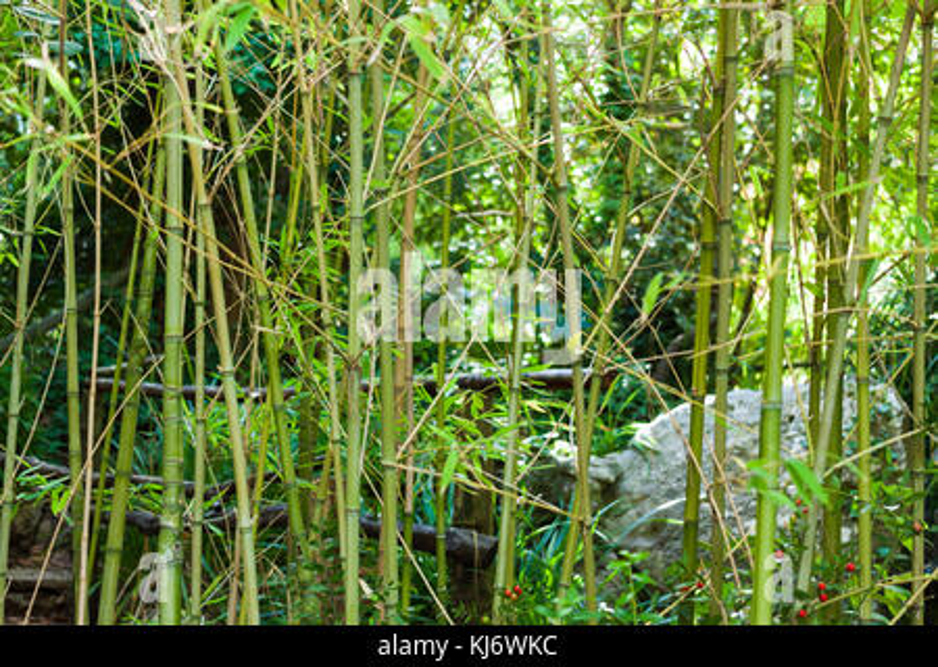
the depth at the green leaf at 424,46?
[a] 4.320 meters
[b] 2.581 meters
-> [b] 2.581 meters
